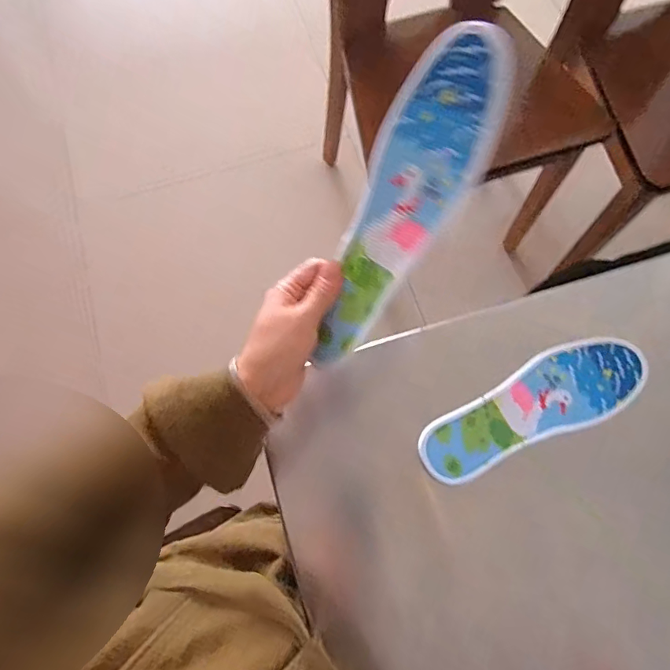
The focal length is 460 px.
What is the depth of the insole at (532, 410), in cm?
45.4
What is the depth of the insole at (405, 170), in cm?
31.7
